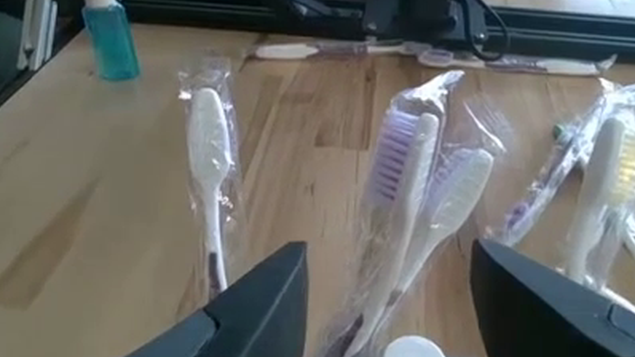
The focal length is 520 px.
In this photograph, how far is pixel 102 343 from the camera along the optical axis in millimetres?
284

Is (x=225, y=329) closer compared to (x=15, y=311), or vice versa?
(x=225, y=329)

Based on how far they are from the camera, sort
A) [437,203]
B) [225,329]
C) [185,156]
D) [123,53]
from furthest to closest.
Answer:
[123,53]
[185,156]
[437,203]
[225,329]

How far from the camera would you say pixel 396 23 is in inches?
20.45

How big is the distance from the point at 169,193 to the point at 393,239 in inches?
9.94

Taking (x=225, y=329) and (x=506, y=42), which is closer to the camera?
(x=225, y=329)

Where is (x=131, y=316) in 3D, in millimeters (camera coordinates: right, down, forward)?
(-104, 77, 297)

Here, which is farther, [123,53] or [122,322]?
[123,53]

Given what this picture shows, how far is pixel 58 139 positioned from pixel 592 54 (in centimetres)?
49.8

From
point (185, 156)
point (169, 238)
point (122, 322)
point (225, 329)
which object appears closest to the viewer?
point (225, 329)

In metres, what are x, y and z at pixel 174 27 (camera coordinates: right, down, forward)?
(-0.151, -0.161, 0.557)

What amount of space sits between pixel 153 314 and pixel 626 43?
0.504 meters

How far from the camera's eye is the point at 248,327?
6.9 centimetres

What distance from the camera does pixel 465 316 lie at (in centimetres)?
29.6

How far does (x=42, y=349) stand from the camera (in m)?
0.281

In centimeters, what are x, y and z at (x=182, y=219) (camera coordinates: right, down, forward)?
(-9.0, 2.7, 35.4)

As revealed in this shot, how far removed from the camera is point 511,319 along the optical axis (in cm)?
8.4

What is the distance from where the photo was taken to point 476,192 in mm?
167

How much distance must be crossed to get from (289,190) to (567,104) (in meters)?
0.267

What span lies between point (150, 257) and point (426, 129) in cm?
23.8

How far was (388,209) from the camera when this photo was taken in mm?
152

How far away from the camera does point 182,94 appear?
1.526 ft

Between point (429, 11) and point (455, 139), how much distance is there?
0.525 ft
